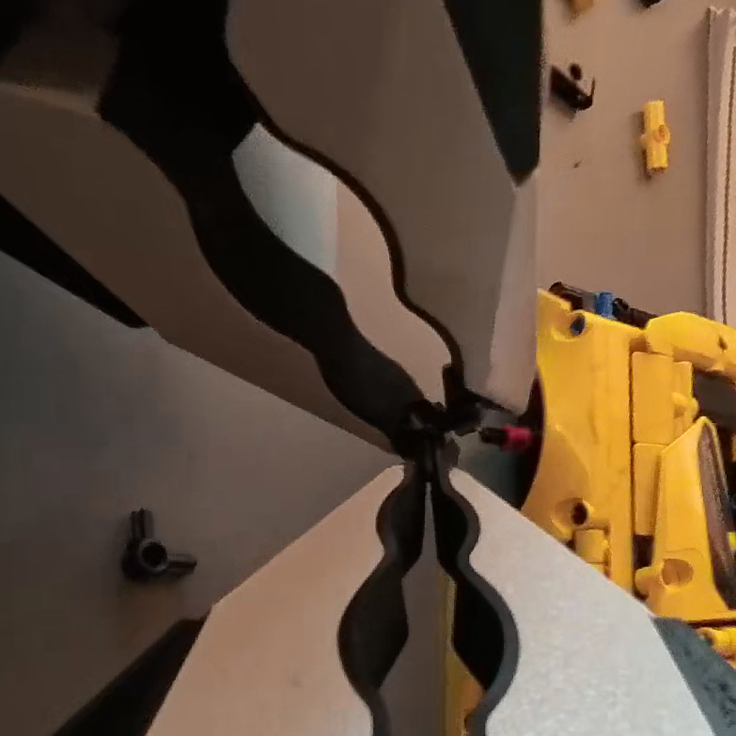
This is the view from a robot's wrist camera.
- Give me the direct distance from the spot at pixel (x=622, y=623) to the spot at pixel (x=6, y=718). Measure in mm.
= 127
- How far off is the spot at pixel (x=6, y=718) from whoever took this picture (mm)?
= 147
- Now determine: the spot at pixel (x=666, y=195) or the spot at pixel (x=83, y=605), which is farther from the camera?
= spot at pixel (x=666, y=195)
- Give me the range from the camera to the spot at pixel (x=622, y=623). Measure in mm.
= 87
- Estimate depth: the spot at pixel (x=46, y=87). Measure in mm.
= 105
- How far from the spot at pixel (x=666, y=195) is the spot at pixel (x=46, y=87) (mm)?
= 251
